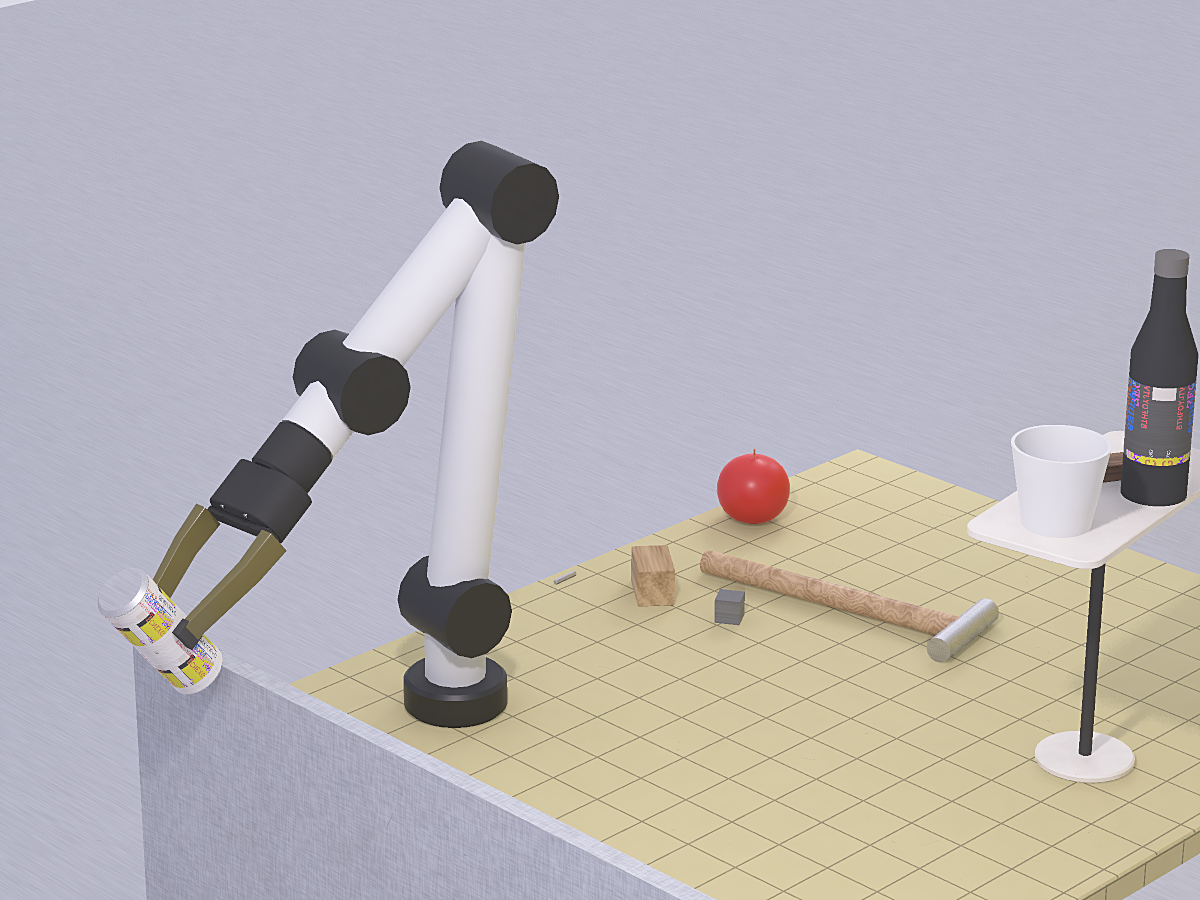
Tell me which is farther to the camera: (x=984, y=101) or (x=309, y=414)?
(x=984, y=101)

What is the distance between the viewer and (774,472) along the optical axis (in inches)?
140.83

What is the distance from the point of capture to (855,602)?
338.4 centimetres

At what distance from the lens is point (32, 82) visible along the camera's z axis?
7501mm

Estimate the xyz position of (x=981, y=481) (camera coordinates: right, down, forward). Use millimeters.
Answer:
(630, 52, 5423)

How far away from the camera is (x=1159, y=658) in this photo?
10.860 ft

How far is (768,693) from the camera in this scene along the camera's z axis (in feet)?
10.61

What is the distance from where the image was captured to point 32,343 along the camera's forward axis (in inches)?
235.31

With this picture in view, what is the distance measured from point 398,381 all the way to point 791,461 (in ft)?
8.24

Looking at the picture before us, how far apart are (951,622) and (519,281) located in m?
0.61

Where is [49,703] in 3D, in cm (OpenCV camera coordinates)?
(-78.2, 36.0, 466.9)

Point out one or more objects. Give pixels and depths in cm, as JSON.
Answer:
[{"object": "block", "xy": [729, 607], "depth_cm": 336.8}, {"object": "bottle", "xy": [1161, 392], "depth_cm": 293.2}]

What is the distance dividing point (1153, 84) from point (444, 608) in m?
4.76

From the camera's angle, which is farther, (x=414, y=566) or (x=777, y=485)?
(x=777, y=485)

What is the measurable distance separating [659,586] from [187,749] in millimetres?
571

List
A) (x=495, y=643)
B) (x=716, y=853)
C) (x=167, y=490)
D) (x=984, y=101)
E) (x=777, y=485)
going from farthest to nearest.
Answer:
(x=984, y=101), (x=167, y=490), (x=777, y=485), (x=495, y=643), (x=716, y=853)

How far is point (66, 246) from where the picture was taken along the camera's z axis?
6.47 meters

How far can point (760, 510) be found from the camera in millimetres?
3573
